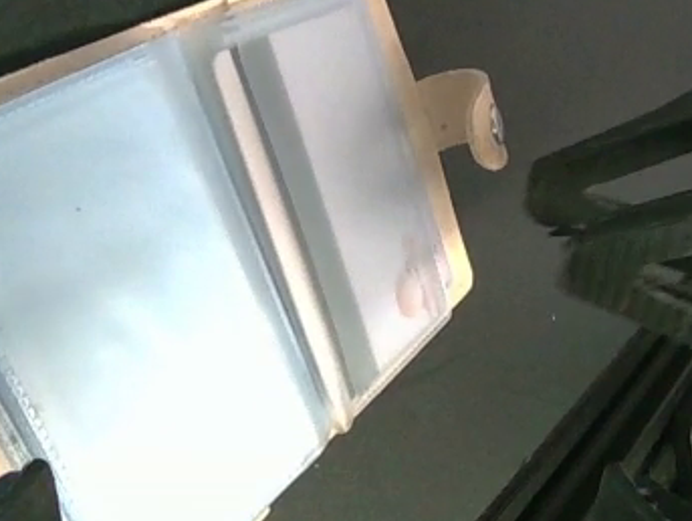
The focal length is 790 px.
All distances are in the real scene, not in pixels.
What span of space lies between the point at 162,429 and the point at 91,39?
7.5 centimetres

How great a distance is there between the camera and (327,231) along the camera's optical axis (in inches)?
7.37

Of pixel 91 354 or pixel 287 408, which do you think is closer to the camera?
pixel 91 354

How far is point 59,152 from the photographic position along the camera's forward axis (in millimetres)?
134

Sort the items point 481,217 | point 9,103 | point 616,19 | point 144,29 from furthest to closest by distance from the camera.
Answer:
1. point 616,19
2. point 481,217
3. point 144,29
4. point 9,103

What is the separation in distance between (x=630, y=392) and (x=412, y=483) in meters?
0.169

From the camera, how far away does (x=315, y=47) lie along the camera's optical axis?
18.7 cm

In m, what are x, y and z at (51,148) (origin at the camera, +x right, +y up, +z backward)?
(-0.050, 0.019, -0.133)

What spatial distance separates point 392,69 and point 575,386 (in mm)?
155

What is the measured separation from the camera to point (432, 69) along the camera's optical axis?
9.23 inches

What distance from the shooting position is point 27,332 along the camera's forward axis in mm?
130

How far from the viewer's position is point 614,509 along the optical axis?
0.295ft

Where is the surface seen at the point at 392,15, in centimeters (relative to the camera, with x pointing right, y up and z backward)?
(1.3, 6.8, -22.0)

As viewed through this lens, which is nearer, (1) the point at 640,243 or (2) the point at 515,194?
(1) the point at 640,243

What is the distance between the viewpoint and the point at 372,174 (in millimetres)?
203

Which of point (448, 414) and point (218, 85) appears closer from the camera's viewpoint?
point (218, 85)

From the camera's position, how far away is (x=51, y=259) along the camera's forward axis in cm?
13.3

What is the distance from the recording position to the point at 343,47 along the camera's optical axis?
0.195 meters

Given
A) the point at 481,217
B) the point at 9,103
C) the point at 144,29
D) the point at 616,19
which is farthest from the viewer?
the point at 616,19

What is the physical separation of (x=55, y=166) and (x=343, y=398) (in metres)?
0.089

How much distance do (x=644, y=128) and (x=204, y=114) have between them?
105 millimetres

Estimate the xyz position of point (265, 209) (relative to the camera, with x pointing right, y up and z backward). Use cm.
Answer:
(-1.8, 1.1, -17.1)

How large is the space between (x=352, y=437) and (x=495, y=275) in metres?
0.084
